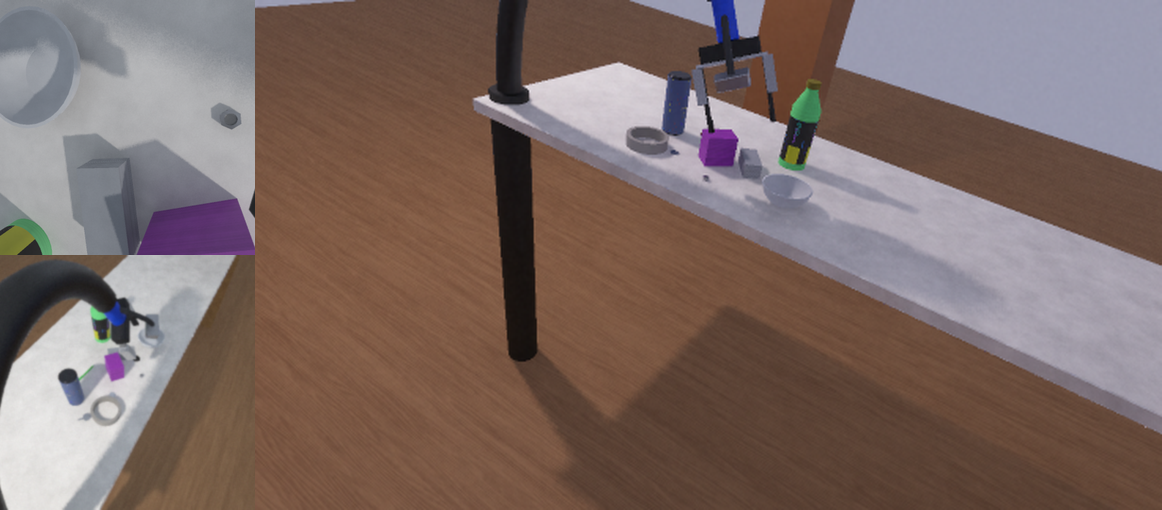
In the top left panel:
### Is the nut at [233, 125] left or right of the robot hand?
Right, no doubt.

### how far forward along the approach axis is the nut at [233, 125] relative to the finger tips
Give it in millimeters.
About 81 mm along the axis.

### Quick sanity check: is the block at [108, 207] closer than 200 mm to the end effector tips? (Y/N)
Y

